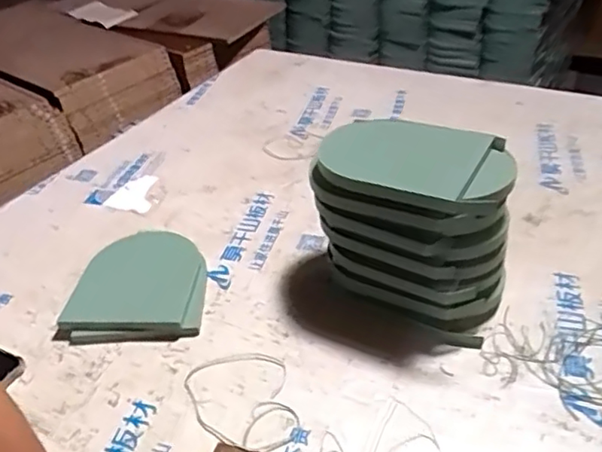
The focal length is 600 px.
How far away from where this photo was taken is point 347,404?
1.983 feet

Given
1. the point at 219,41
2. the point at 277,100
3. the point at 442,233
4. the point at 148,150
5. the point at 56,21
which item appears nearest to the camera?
the point at 442,233

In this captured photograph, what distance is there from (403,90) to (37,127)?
2.823 feet

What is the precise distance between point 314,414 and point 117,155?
65.3cm

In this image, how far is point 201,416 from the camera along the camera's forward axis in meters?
0.602

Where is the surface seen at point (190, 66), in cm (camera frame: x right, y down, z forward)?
(-30.5, -43.7, 163.6)

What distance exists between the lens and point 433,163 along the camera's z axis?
0.729m

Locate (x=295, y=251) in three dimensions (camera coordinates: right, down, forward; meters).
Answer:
(-0.008, 0.034, 0.811)

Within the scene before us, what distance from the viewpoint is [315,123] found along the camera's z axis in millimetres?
1094

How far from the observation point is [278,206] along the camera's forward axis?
893mm

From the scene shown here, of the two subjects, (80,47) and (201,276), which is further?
(80,47)

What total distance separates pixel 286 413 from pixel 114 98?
4.029ft

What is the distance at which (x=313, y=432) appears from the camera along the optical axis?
57.7 centimetres

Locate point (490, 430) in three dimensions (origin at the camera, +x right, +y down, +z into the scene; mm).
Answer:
(181, 196, 570)

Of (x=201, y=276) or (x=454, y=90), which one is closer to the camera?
(x=201, y=276)

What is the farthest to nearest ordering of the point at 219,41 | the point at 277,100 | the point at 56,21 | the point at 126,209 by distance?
the point at 56,21 → the point at 219,41 → the point at 277,100 → the point at 126,209

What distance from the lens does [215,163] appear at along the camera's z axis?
104.1 centimetres

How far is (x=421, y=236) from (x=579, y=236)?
0.293m

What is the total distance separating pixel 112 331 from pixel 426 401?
36.4cm

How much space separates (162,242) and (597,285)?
54.8 centimetres

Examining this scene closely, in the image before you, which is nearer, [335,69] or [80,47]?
[335,69]

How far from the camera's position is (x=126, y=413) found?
2.016ft

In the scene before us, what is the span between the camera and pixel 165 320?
2.277 ft
